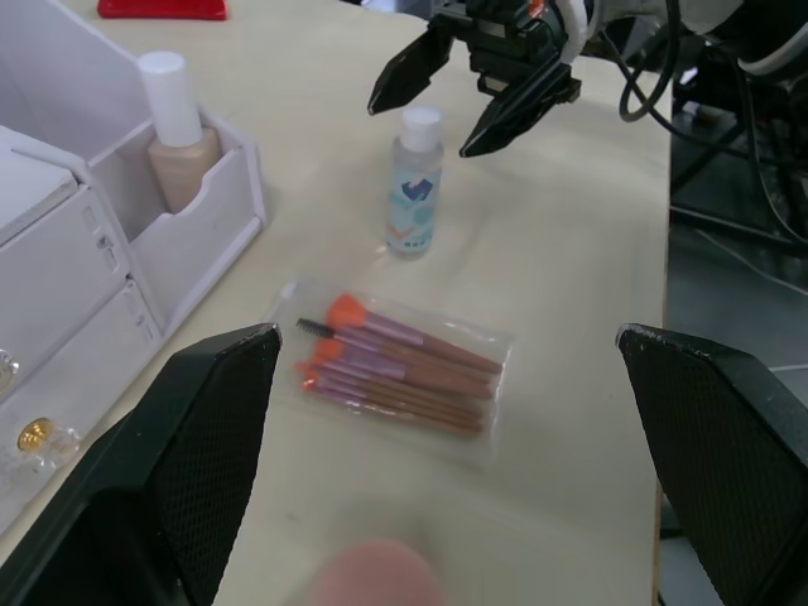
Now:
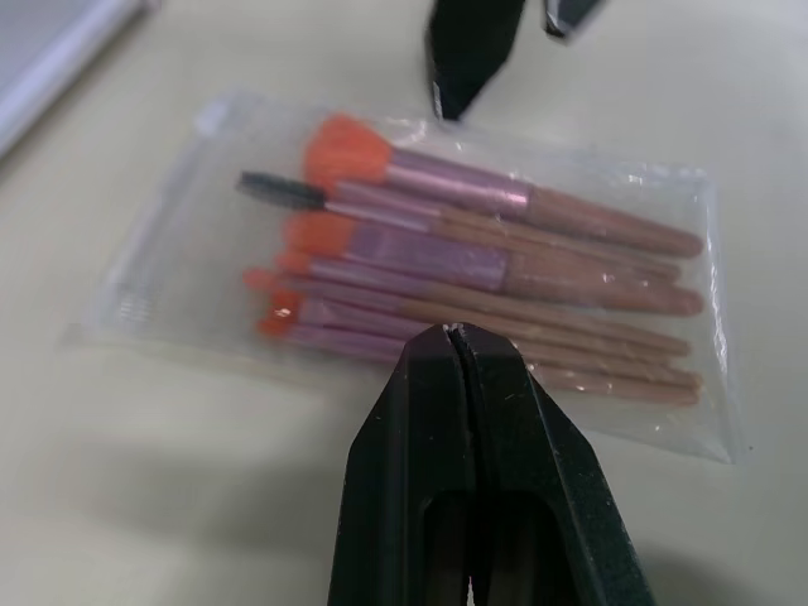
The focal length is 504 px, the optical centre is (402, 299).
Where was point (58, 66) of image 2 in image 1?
[223, 262]
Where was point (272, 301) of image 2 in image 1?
[306, 376]
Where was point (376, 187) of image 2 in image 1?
[357, 330]
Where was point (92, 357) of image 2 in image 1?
hidden
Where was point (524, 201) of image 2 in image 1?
[421, 342]
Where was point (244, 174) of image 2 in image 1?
[300, 319]
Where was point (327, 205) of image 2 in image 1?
[334, 335]
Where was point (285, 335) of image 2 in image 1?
[310, 391]
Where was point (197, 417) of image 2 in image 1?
[271, 419]
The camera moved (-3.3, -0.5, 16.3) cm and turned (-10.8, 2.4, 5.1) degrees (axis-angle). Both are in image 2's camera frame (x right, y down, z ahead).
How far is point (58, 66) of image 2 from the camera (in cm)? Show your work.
Same point in image 1: (223, 262)
Lens distortion: small
Corrected for the turn = (223, 262) rotated by (10.8, -2.4, -5.1) degrees = (186, 181)
Parallax in x = 186 - 58 = 128 px
Pixels from centre = 186 - 402 = -216 px
Depth = (focal length * move right - pixels from centre * move ahead) / parallax = (504 * (-3.3) - (-216) * 16.3) / 128 = (-1663.2 - (-3520.8)) / 128 = 1857.6 / 128 = 14.5 cm
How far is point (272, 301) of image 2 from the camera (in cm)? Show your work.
Same point in image 1: (306, 376)
Lens distortion: small
Corrected for the turn = (306, 376) rotated by (10.8, -2.4, -5.1) degrees = (288, 290)
Parallax in x = 288 - 272 = 16 px
Pixels from centre = 288 - 402 = -114 px
Depth = (focal length * move right - pixels from centre * move ahead) / parallax = (504 * (-3.3) - (-114) * 16.3) / 16 = (-1663.2 - (-1858.2)) / 16 = 195 / 16 = 12.2 cm
